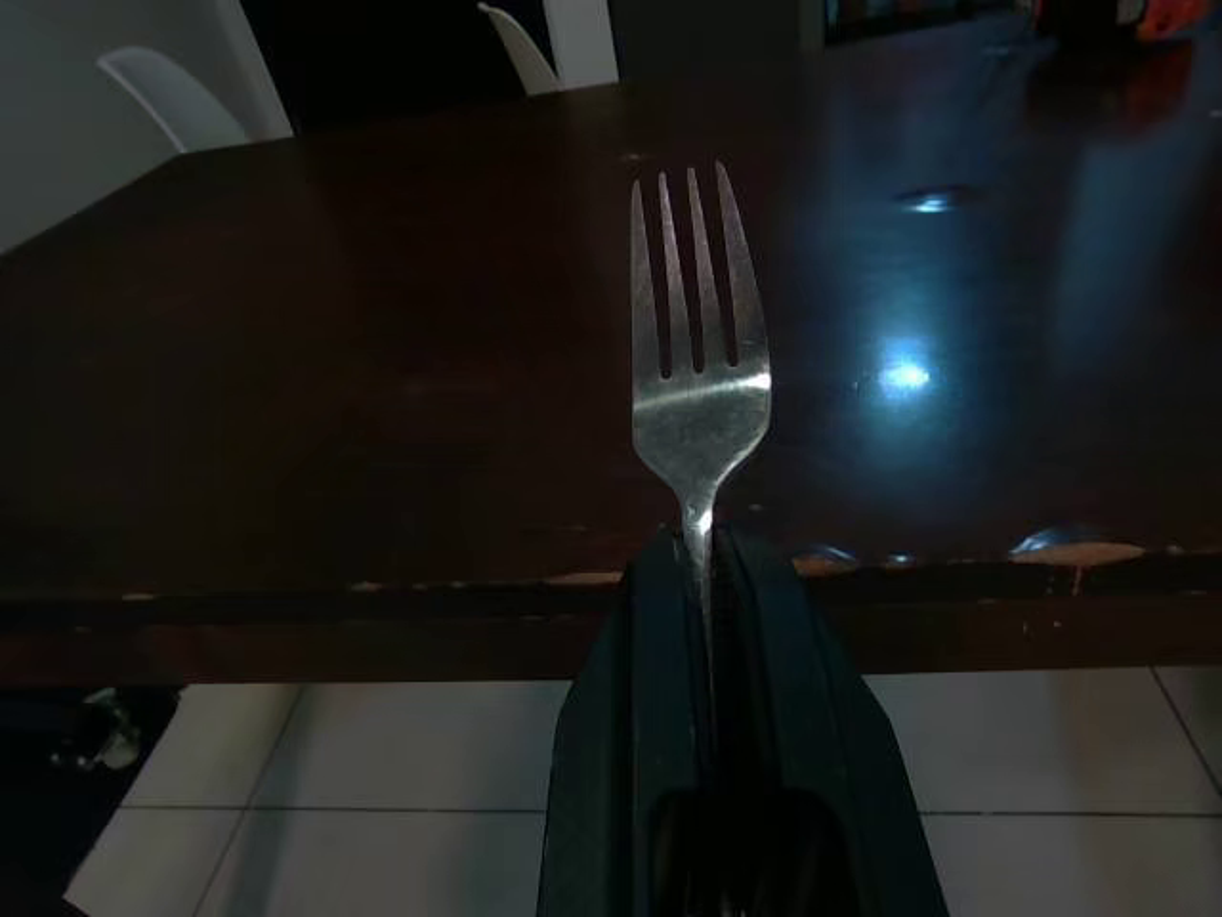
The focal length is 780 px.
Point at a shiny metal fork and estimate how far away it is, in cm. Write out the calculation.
Location: (697, 421)
Endpoints: (632, 408), (768, 407)
Apparent span = sqrt((768 - 632)**2 + (408 - 407)**2) = 136 px
Physical span ~ 2.2 cm
Distance = focal length * physical span / apparent span = 780 * 2.2 / 136 = 12.6 cm
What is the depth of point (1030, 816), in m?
0.829
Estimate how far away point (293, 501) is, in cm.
28.7
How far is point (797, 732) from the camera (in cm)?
7.1
